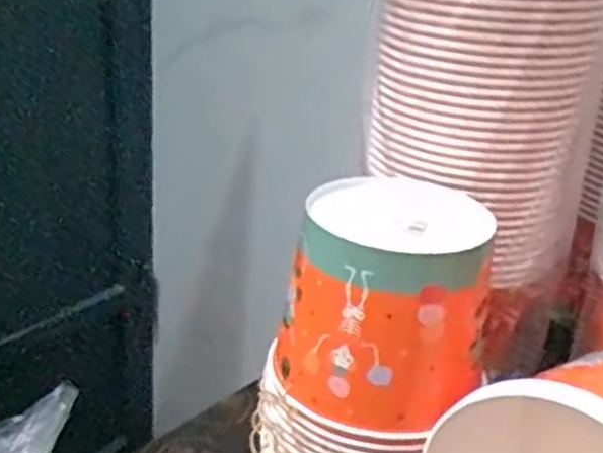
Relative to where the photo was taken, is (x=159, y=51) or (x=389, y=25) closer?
(x=389, y=25)

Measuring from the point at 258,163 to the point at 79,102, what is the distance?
378mm

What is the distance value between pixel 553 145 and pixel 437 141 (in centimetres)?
8.5

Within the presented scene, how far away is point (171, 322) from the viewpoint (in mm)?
1668

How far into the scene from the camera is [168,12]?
55.93 inches

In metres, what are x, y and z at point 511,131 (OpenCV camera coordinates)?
(0.158, -0.072, 0.606)

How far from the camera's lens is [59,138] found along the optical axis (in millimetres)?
1388

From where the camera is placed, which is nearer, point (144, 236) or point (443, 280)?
point (443, 280)

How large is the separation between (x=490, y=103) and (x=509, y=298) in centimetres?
15.7

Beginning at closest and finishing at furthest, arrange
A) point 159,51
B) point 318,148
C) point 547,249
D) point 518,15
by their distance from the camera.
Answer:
point 518,15 → point 547,249 → point 159,51 → point 318,148

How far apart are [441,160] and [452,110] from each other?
0.041 meters

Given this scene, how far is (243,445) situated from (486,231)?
26.7cm

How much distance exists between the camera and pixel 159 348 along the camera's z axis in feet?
5.523

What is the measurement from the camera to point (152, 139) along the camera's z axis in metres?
1.547

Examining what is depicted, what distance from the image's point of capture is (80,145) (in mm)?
1437

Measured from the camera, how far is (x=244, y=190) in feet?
5.219

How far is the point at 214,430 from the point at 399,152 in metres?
0.280

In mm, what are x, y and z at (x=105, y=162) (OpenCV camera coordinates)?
(-392, -128, 1511)

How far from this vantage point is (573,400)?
18.59 inches

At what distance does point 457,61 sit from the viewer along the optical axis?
59.2 centimetres

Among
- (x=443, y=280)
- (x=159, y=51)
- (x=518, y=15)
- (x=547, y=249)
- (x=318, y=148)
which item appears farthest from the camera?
(x=318, y=148)

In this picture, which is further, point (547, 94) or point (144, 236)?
point (144, 236)

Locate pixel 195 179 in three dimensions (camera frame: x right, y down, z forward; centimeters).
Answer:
(-22.2, -9.7, 158.7)
